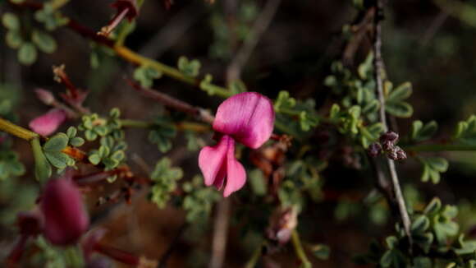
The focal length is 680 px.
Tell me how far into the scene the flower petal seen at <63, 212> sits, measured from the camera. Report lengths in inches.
I'd say 3.0 in.

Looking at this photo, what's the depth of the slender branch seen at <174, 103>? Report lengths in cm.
Estimated at 11.9 cm.

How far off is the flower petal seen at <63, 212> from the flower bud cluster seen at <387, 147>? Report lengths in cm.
Around 4.7 cm, point to point.

